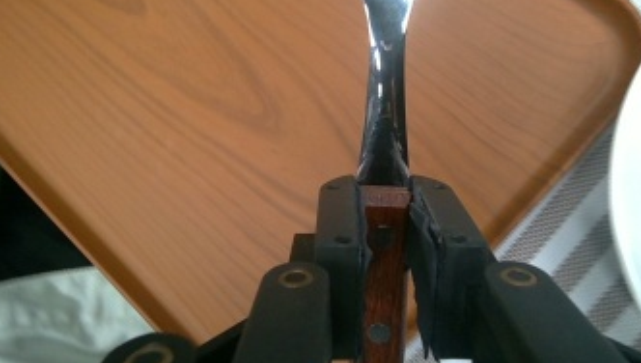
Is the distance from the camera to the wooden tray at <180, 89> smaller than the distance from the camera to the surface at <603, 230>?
Nope
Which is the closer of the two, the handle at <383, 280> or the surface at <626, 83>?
The handle at <383, 280>
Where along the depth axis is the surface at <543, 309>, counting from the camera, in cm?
Around 5.9 cm
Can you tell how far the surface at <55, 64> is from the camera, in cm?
Around 25.7 cm
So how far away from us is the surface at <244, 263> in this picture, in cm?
Around 22.3 cm
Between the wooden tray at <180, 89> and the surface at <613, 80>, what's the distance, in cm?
Around 22.0 cm
